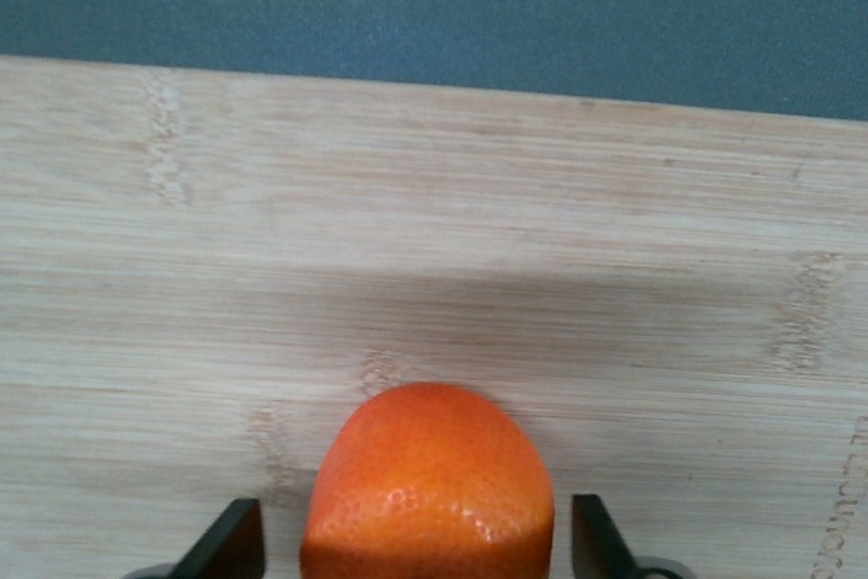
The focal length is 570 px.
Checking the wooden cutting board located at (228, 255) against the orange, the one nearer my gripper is the orange.
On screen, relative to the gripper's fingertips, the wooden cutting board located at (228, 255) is higher.
